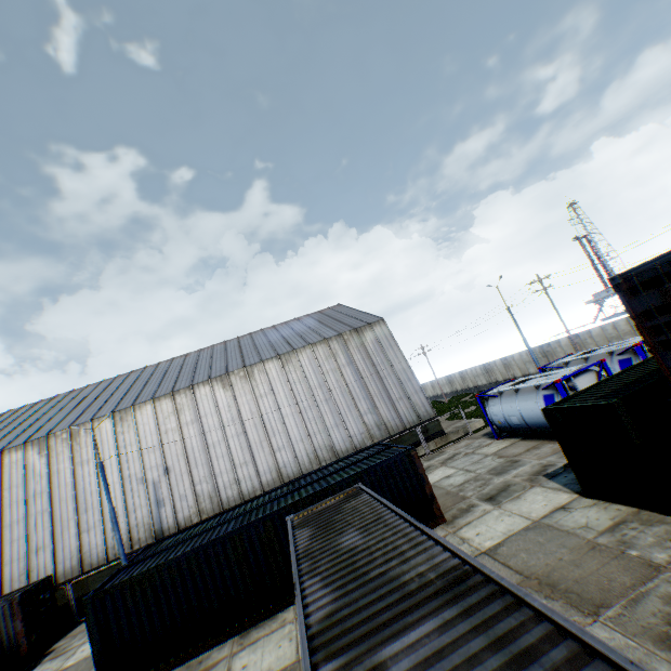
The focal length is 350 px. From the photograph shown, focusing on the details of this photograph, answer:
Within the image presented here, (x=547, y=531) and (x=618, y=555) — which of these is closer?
(x=618, y=555)

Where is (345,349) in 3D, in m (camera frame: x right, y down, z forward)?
(0.91, 1.28, 30.08)

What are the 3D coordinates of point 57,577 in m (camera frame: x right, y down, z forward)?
(-17.07, 14.96, 21.51)

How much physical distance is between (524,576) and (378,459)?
692 cm

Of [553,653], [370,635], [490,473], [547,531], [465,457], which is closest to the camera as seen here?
[553,653]

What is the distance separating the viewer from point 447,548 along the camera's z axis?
212 inches

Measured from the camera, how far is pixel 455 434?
88.1ft

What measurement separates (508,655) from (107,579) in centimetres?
1460

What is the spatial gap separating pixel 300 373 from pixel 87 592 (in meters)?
19.0

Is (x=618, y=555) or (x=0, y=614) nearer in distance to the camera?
(x=618, y=555)

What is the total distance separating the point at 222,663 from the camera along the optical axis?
10.2 m

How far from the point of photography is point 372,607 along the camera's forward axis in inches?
187

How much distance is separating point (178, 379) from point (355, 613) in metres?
29.0

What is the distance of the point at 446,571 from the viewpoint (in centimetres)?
491

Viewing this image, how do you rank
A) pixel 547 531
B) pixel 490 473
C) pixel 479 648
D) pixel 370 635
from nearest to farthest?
pixel 479 648 → pixel 370 635 → pixel 547 531 → pixel 490 473

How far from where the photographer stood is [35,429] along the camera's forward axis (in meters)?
27.3

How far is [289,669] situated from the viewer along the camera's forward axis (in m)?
8.80

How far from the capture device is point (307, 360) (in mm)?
29327

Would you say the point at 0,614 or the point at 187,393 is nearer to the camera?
the point at 0,614

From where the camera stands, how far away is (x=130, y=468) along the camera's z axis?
80.7 ft

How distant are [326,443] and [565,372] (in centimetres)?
1648

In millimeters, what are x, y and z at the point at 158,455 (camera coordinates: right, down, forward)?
(-12751, 8718, 25122)

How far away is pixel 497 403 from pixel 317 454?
43.0 ft
